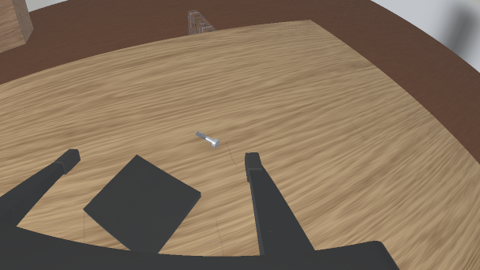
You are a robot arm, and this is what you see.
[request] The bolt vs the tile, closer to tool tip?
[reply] Closer one's the tile.
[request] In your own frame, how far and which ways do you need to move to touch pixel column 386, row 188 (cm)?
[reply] Travel 20.9 cm to the right, 8.0 cm down and 7.3 cm forward.
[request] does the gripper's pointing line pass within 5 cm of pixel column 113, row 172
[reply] No
